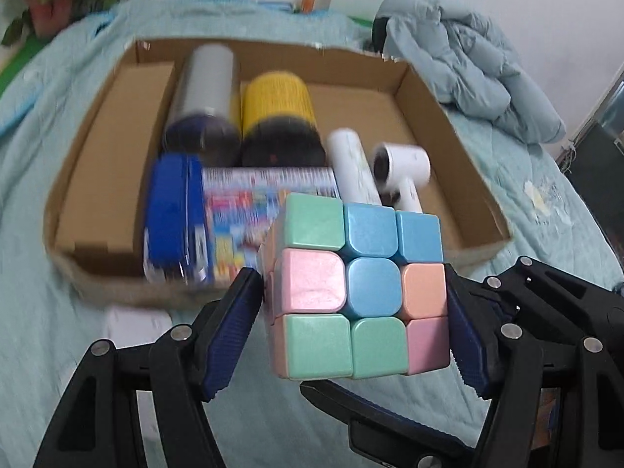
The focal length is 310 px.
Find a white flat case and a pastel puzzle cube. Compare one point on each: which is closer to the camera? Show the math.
White flat case: pixel (132, 321), depth ≈ 20.7 cm
Pastel puzzle cube: pixel (356, 282), depth ≈ 9.3 cm
Compare the depths: 9.3 < 20.7
Closer to the camera: pastel puzzle cube
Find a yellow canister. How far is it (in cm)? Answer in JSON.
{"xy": [276, 114], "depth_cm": 32.5}
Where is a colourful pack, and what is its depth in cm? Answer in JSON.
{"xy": [246, 212], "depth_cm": 29.8}
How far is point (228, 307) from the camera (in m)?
0.086
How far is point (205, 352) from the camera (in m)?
0.066
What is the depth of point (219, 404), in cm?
20.6
